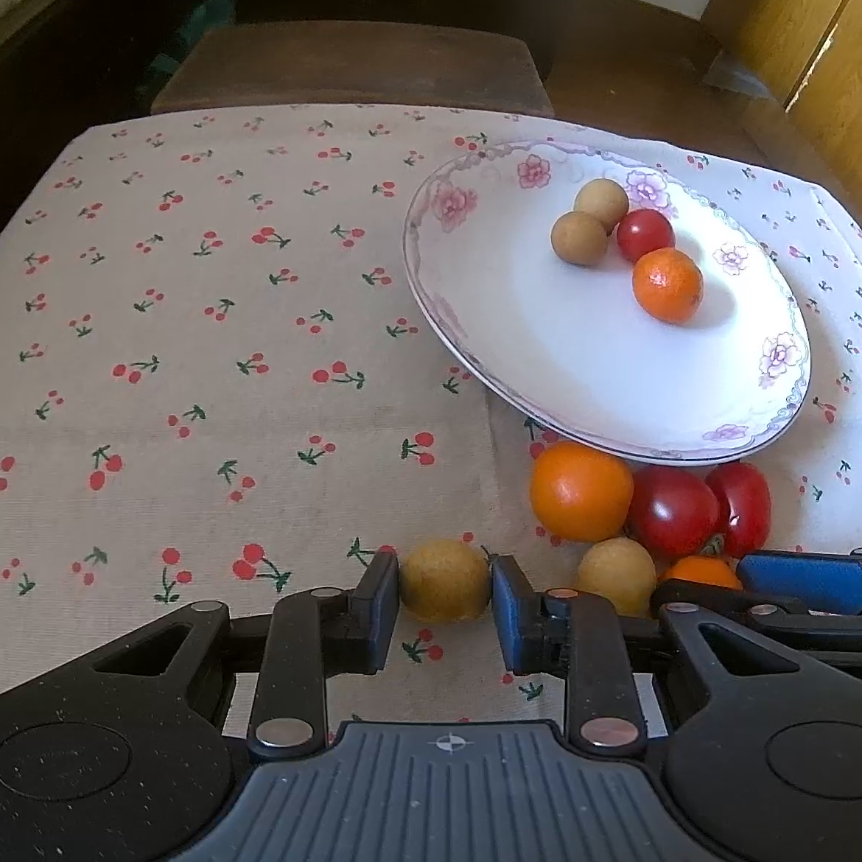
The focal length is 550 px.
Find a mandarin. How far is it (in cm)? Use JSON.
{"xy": [580, 488], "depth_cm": 16.5}
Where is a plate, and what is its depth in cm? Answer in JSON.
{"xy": [552, 334], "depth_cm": 22.1}
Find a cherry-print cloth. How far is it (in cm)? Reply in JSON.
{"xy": [187, 384], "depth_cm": 18.9}
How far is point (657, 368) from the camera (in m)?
0.222
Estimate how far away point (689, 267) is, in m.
0.216
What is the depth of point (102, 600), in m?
0.147
